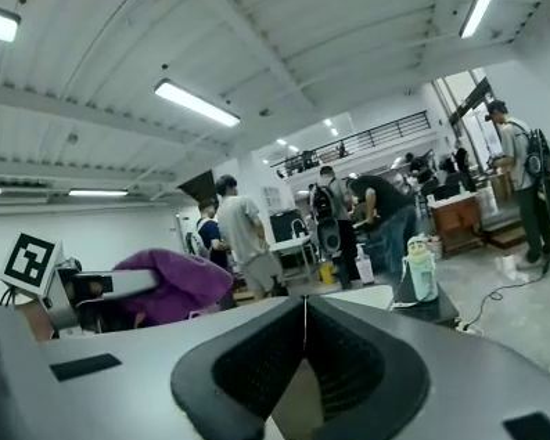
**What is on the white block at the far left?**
A black-and-white square marker.

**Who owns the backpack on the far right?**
Can't tell from the photo.

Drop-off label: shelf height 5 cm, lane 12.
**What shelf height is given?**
The shelf height given is 5 cm.

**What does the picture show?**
A gripper over a grey surface in a busy workshop-like room, with several people standing around and a balcony behind them.

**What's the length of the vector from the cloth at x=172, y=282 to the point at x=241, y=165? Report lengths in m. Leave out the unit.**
3.89

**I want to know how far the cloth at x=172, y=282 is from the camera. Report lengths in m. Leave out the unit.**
0.25

